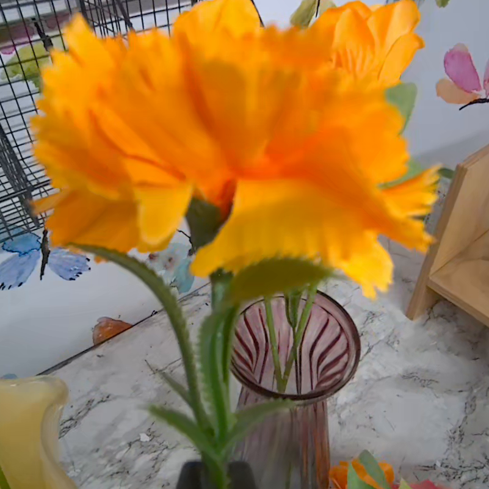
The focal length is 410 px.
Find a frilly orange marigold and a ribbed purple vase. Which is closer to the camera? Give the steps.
Frilly orange marigold: at (229, 129), depth ≈ 6.6 cm
Ribbed purple vase: at (301, 447), depth ≈ 33.4 cm
Compare the depths: 6.6 < 33.4
Answer: frilly orange marigold
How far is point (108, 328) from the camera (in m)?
0.58
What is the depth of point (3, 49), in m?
0.36
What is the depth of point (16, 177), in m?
0.42
